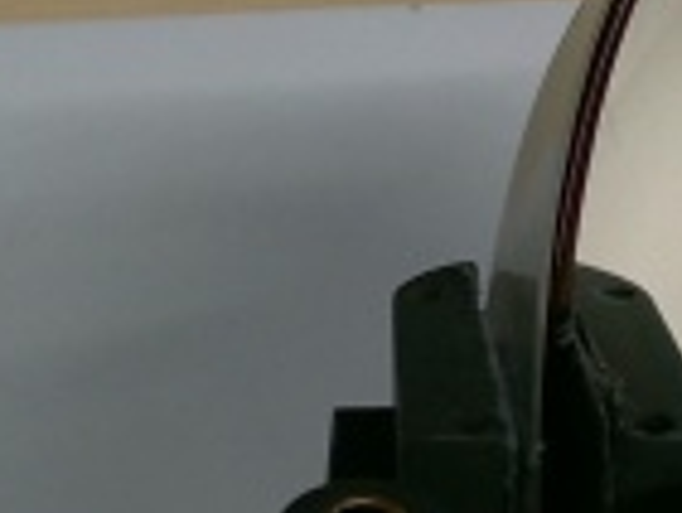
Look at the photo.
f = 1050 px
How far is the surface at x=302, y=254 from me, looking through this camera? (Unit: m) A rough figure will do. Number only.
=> 0.25
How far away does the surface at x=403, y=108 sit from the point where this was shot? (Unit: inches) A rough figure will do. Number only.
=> 11
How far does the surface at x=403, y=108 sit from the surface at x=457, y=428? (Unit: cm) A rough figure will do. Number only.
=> 21
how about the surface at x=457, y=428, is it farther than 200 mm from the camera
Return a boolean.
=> false
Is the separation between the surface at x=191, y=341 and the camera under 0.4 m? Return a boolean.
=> true
